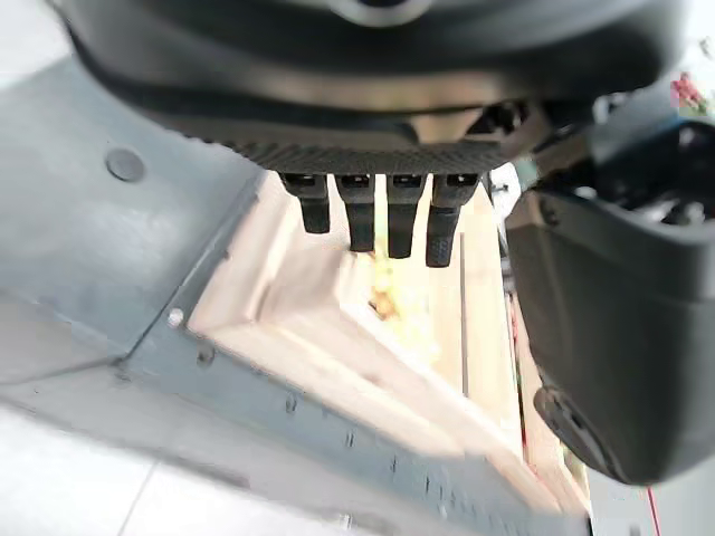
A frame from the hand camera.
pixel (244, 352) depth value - 26 centimeters
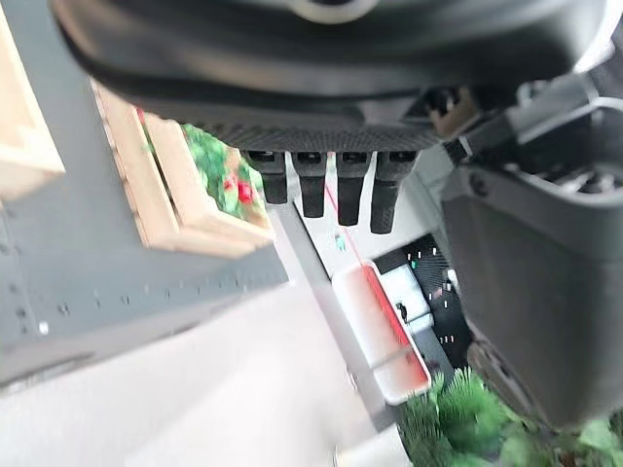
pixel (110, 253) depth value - 41 centimeters
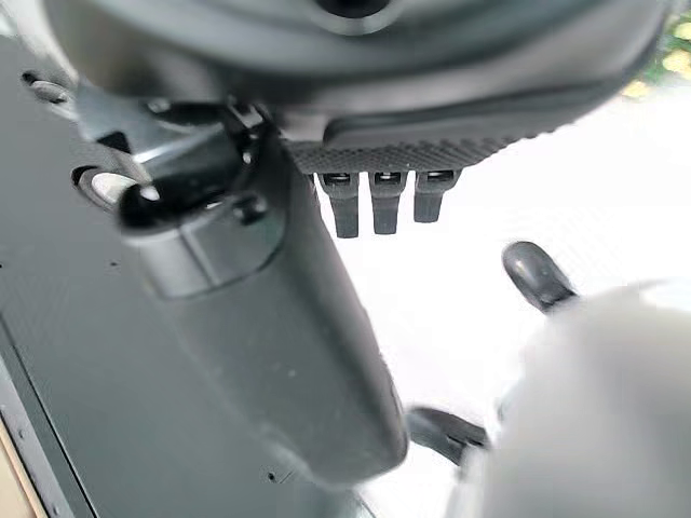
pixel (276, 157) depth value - 6 centimeters
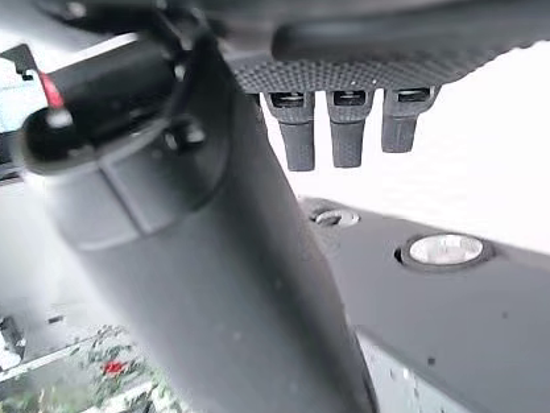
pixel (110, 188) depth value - 5 centimeters
